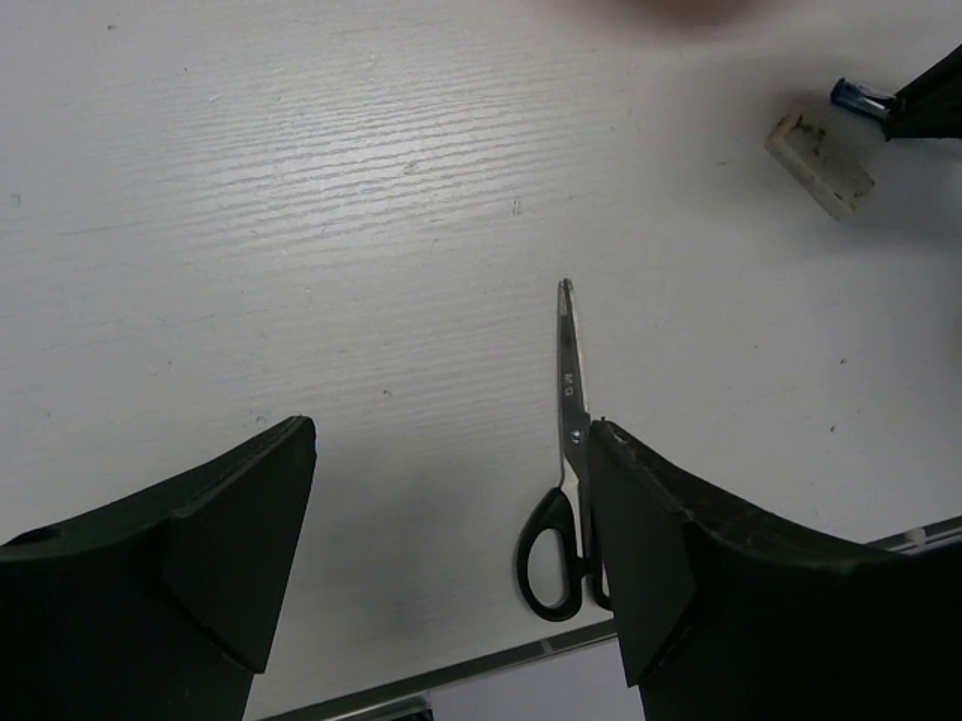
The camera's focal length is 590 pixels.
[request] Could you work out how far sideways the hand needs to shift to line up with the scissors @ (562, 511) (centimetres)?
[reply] 4.8 to the right
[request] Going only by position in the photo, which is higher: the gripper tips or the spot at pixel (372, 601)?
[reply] The gripper tips.
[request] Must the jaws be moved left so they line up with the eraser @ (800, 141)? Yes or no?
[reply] No.
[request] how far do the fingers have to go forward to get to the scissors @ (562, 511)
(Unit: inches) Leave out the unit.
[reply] 1.6
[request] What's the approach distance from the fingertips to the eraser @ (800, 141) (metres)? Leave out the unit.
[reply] 0.171
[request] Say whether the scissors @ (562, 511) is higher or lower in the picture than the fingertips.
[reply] Lower.
